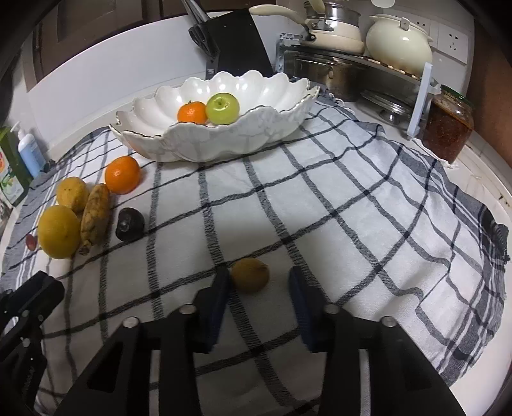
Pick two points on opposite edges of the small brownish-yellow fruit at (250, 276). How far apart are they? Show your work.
Actual size ≈ 2.3 cm
Edges: (246, 258), (255, 293)
Size in the image = √((255 − 246)² + (293 − 258)²) = 36 px
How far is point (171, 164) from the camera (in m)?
0.22
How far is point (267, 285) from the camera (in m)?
0.13
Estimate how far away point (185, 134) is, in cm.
14.0
